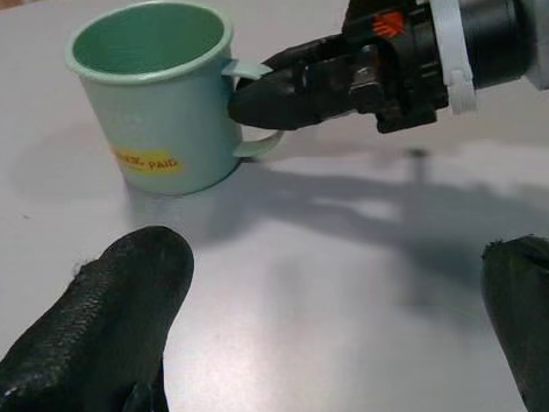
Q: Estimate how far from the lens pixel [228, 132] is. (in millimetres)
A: 277 millimetres.
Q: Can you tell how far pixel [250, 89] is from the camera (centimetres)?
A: 24.6 centimetres.
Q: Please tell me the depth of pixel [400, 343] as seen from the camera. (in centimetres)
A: 21.2 centimetres.
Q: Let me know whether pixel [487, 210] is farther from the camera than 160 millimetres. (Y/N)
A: Y.
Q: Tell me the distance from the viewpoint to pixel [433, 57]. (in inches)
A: 7.9 inches.
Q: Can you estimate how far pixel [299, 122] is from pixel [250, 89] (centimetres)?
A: 3.1 centimetres.
